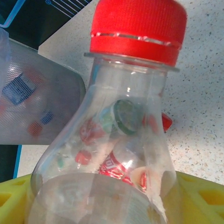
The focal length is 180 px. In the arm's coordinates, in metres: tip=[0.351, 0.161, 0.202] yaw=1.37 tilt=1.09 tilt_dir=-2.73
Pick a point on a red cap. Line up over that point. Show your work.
Red cap: at (138, 28)
Where the gripper would land: (220, 180)
Gap right in the picture ≈ 0.048 m (as if seen from straight overhead; perspective puts the point's pixel left of the landing spot)
Gap up in the picture ≈ 0.046 m
Picture right, in the arm's axes = (cos(yaw), sin(yaw)) = (cos(1.37), sin(1.37)) = (0.199, 0.980)
Picture up, in the arm's axes = (-sin(yaw), cos(yaw)) = (-0.980, 0.199)
Move = gap right · picture right + gap up · picture up = 0.048 · (0.199, 0.980) + 0.046 · (-0.980, 0.199) = (-0.036, 0.056) m
Target = tip + move = (0.351, 0.161) + (-0.036, 0.056) = (0.315, 0.217) m
Length of the move = √((-0.036)² + 0.056²) = 0.067 m
Lined up to begin with (within 0.02 m)? 0.067 ≥ 0.02, so no
